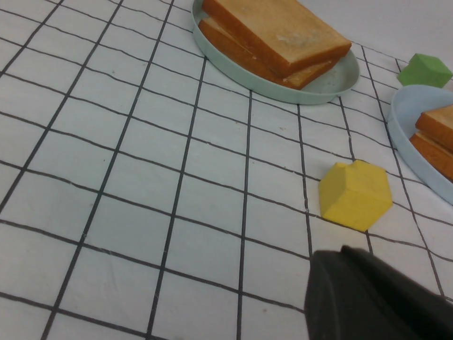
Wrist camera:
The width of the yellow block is 0.052 meters.
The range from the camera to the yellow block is 0.289 meters.
